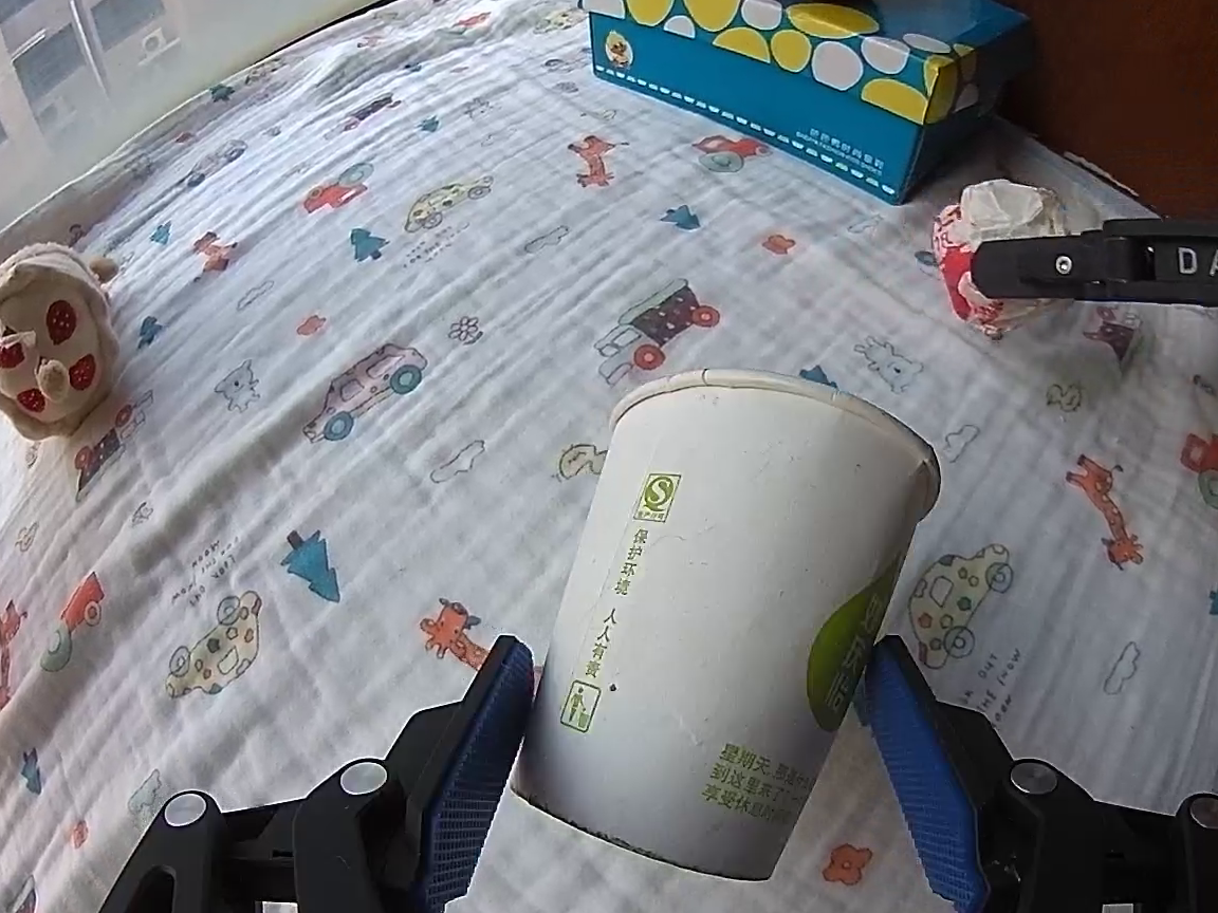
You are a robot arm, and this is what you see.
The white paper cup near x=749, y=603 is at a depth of 0.10 m.
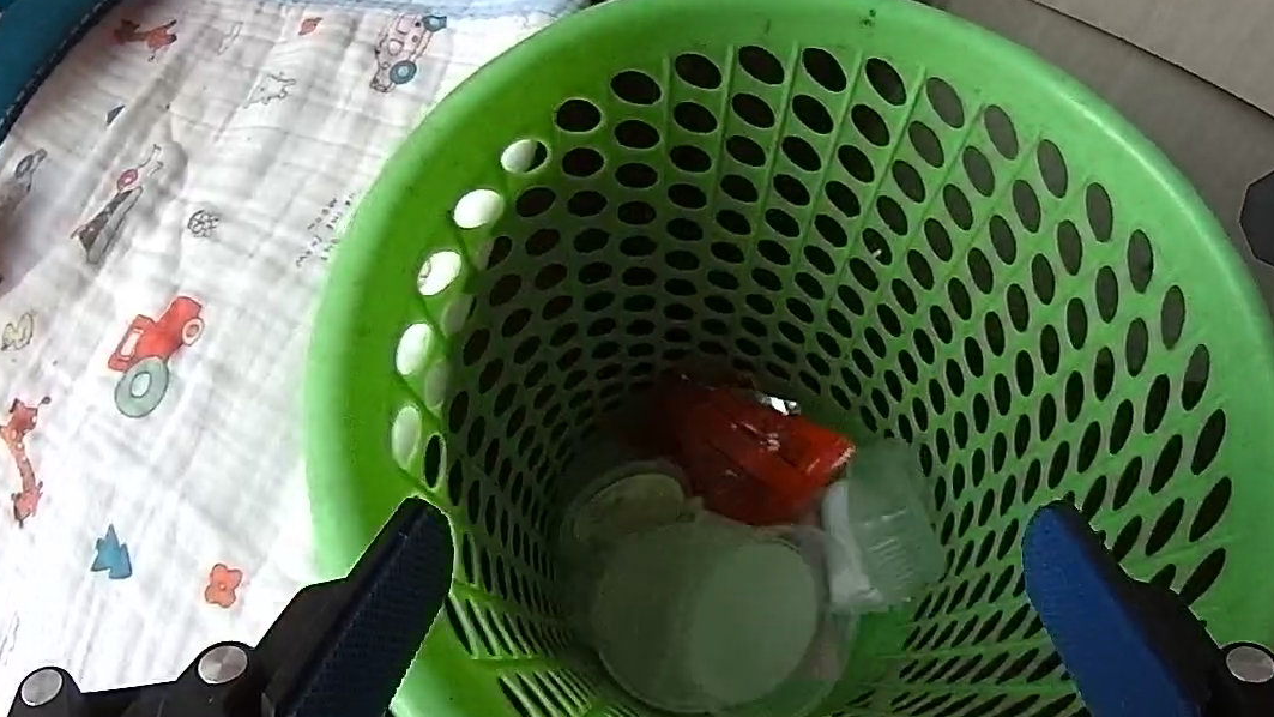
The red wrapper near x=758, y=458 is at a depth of 0.35 m.
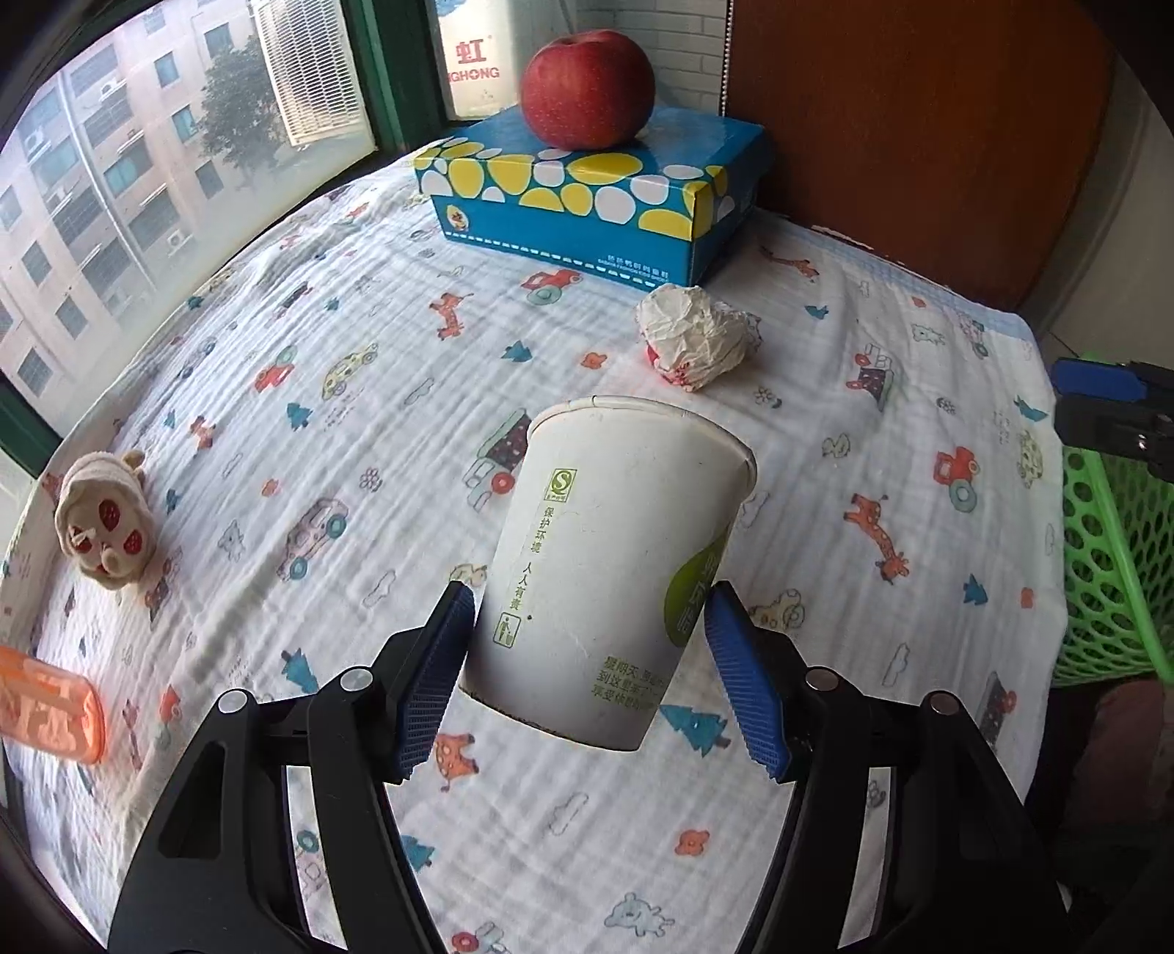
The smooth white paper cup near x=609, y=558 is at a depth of 0.10 m.
